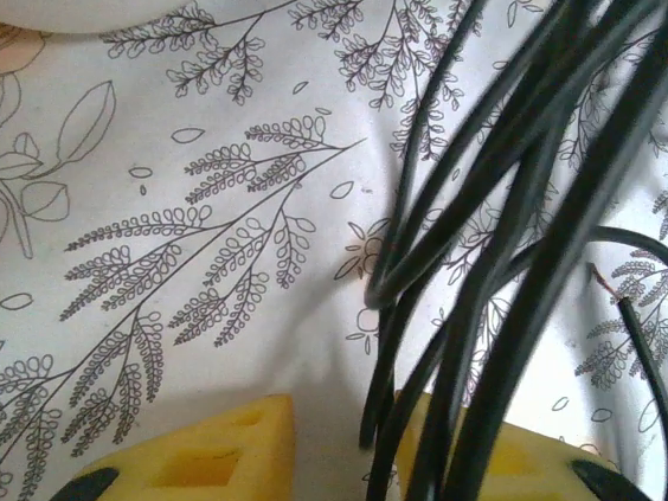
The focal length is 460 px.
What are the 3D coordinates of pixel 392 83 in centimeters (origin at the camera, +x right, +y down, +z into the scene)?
(1.5, -4.3, 11.8)

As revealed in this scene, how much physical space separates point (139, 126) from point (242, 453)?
0.071 meters

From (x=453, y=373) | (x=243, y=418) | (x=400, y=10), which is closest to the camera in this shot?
(x=453, y=373)

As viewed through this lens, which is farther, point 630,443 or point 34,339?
point 630,443

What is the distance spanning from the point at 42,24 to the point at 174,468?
87 millimetres

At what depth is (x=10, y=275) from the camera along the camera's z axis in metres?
0.089

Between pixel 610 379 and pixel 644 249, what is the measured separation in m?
0.038

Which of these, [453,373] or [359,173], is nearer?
[453,373]

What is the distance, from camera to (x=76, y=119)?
0.097 meters

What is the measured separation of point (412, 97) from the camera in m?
0.118

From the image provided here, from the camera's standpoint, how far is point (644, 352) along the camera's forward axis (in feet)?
0.386

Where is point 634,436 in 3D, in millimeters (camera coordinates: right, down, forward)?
(75, 47, 115)

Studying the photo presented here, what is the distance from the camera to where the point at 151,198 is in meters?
0.098

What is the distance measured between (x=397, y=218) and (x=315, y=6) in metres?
0.059

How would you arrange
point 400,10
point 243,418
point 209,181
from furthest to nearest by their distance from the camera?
1. point 400,10
2. point 209,181
3. point 243,418

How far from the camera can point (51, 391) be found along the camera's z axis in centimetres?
8.7

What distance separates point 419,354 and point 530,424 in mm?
32

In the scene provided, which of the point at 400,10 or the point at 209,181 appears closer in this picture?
the point at 209,181

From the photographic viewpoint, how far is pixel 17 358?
0.086m

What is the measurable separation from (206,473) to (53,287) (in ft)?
0.157

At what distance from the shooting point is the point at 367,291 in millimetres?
104

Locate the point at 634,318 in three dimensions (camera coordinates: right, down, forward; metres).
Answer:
(0.079, 0.018, 0.120)

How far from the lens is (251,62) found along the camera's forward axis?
4.31 inches
